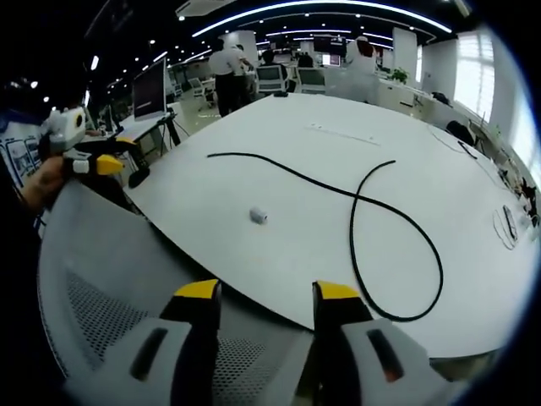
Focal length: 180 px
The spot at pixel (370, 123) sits 24 in from the camera.
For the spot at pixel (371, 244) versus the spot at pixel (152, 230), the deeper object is the spot at pixel (152, 230).
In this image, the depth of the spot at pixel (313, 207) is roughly 13 in.
